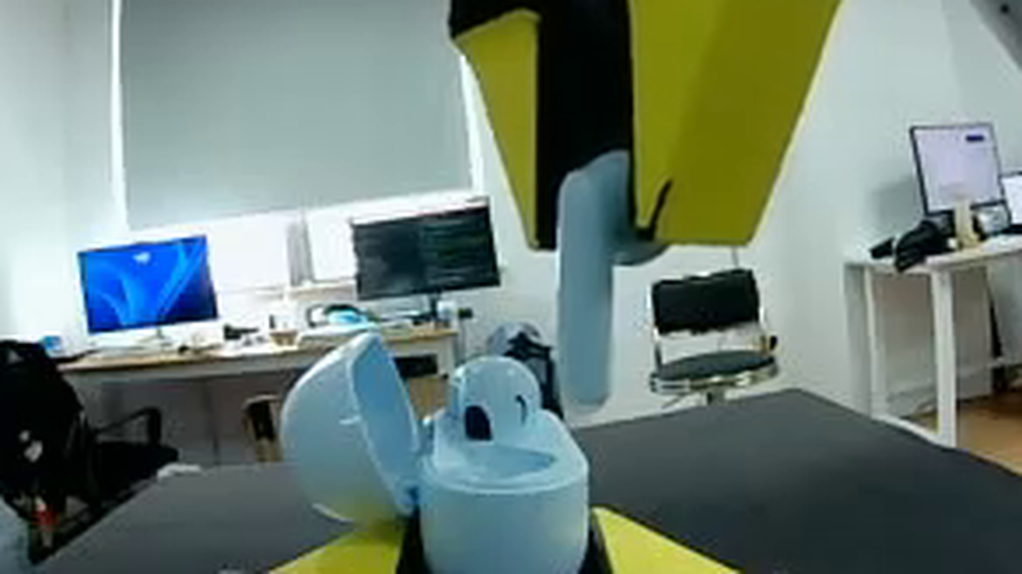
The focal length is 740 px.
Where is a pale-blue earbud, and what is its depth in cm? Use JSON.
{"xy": [586, 278], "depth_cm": 9.2}
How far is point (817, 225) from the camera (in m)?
2.659
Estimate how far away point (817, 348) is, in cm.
263.9
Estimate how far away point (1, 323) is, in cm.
228.6
